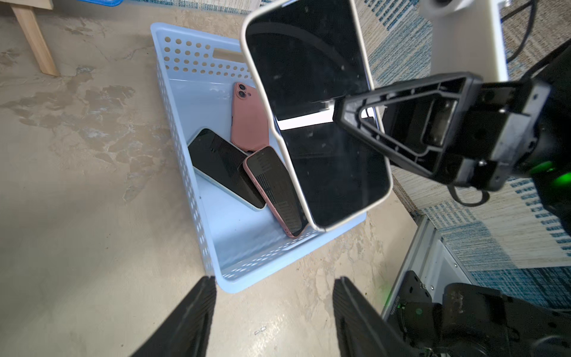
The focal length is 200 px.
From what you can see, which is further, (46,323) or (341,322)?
(46,323)

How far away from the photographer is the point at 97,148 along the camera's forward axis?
0.250 metres

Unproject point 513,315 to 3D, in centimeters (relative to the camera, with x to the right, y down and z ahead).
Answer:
(31.4, 17.6, 26.5)

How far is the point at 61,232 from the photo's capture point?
204mm

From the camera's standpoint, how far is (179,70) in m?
0.319

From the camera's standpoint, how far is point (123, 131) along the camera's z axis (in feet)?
0.895

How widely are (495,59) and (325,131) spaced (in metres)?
0.129

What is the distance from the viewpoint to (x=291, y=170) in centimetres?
12.1

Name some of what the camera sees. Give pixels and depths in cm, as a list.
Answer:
- phone [309,62]: 11.8 cm
- box [185,58]: 30.7 cm

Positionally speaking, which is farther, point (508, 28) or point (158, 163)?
point (508, 28)

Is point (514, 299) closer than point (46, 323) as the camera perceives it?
No

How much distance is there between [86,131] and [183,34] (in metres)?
0.174

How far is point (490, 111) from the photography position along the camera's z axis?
12.4 centimetres

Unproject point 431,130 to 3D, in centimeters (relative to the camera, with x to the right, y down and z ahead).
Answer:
(10.7, -2.8, 13.8)

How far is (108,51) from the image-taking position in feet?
1.018

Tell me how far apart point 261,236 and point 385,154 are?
8.57 inches

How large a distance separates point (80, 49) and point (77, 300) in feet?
1.033

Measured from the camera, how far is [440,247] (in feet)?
1.671
